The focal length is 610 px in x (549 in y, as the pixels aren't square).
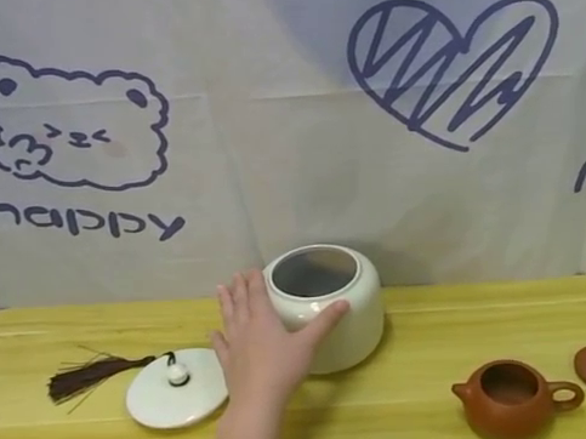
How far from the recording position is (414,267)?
27.68 inches

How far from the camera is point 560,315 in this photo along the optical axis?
2.112 feet

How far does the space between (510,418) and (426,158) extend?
28.1 centimetres

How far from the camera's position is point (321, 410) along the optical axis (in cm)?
59.2

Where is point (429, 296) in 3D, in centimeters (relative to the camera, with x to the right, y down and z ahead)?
(16.1, 10.1, 70.7)

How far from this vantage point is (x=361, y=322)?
1.929ft

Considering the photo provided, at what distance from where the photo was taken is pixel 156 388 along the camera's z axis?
62.6 centimetres

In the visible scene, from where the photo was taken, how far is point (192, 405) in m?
0.618

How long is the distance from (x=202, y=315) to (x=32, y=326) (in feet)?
0.651

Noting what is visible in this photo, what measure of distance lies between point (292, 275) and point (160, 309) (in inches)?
6.70

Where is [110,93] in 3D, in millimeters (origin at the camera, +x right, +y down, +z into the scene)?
(-164, -129, 599)

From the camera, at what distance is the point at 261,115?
0.593 m

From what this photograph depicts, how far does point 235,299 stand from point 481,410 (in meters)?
0.256

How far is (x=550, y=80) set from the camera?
1.751ft

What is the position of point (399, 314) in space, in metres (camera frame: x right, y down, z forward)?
(0.122, 0.120, 0.690)

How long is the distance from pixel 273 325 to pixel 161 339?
0.208 meters

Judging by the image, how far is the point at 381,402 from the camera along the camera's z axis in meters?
0.585
